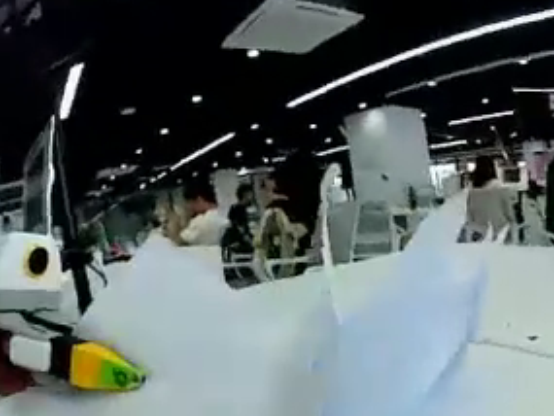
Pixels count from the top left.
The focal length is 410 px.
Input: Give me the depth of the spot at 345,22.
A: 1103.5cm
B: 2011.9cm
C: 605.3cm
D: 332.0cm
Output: D
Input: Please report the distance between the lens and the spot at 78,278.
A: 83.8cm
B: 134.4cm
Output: A
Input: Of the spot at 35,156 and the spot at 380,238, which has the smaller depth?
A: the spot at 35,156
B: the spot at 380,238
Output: A
